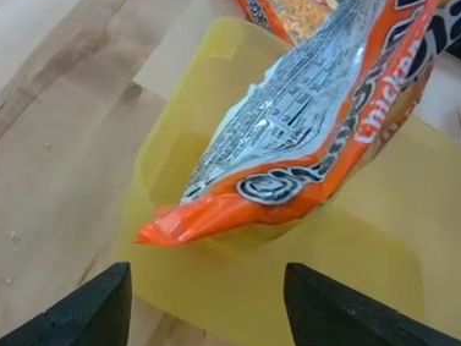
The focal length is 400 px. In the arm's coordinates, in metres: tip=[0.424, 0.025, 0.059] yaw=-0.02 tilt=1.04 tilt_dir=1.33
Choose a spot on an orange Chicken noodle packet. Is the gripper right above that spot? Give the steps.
Orange Chicken noodle packet: pixel (298, 132)
Spot straight below the gripper: (209, 279)
Offset right in the picture: about 0.012 m
Offset up in the picture: about 0.029 m
Picture right, in the arm's axes = (cos(yaw), sin(yaw)) = (cos(-0.02), sin(-0.02)) = (1.000, -0.020)
Picture up, in the arm's axes = (-sin(yaw), cos(yaw)) = (0.020, 1.000)
Move = offset right * picture right + offset up * picture up = 0.012 * (1.000, -0.020) + 0.029 * (0.020, 1.000) = (0.013, 0.029) m
New position = tip + move = (0.424, 0.025) + (0.013, 0.029) = (0.437, 0.054) m
Length of the move = sqrt(0.013^2 + 0.029^2) = 0.032 m
Lined up (within 0.02 m)? 0.032 >= 0.02, so no
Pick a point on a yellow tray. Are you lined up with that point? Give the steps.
Yellow tray: pixel (432, 235)
Spot straight below the gripper: (209, 279)
Offset right in the picture: about 0.191 m
Offset up in the picture: about 0.093 m
Picture right, in the arm's axes = (cos(yaw), sin(yaw)) = (cos(-0.02), sin(-0.02)) = (1.000, -0.020)
Picture up, in the arm's axes = (-sin(yaw), cos(yaw)) = (0.020, 1.000)
Move = offset right * picture right + offset up * picture up = 0.191 * (1.000, -0.020) + 0.093 * (0.020, 1.000) = (0.193, 0.089) m
New position = tip + move = (0.424, 0.025) + (0.193, 0.089) = (0.617, 0.114) m
Length of the move = sqrt(0.193^2 + 0.089^2) = 0.213 m
Lined up (within 0.02 m)? 0.213 >= 0.02, so no
